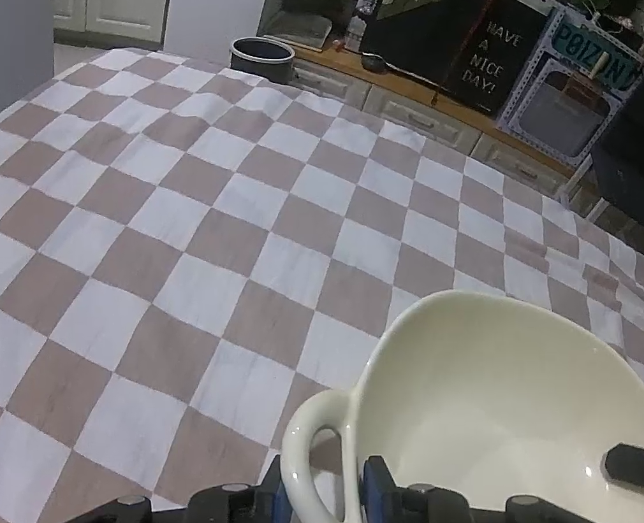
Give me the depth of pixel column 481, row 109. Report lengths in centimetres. 185.4
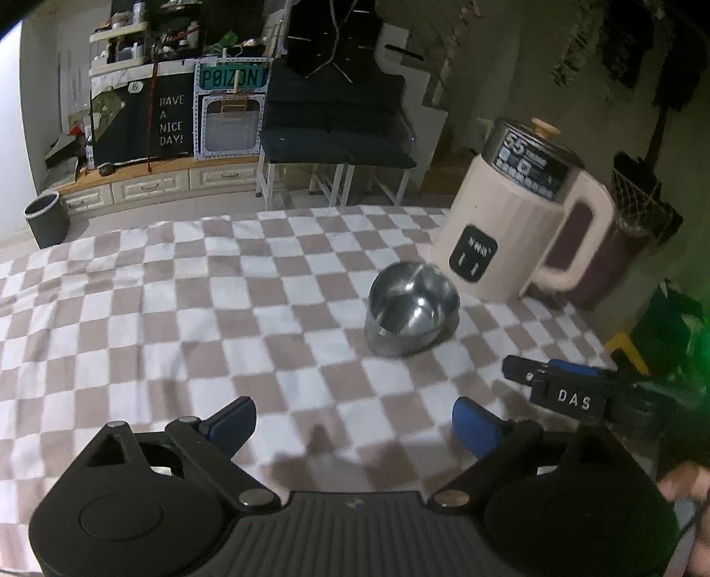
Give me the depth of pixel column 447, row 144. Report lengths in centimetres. 232.9
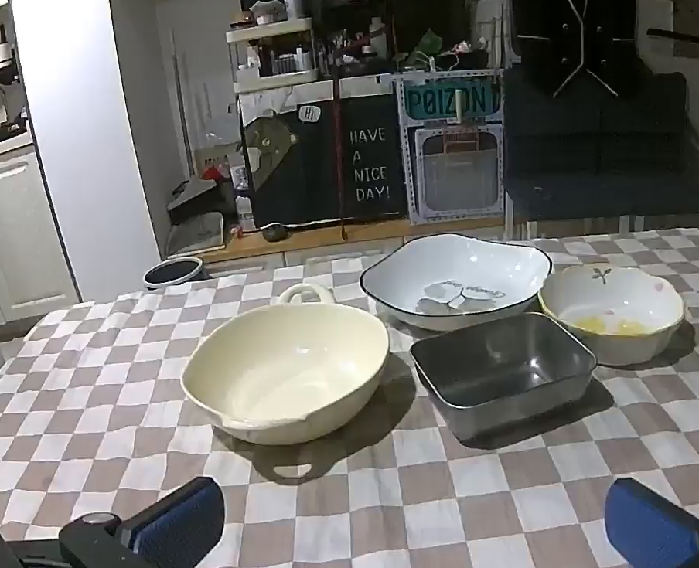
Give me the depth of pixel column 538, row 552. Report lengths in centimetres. 32.2
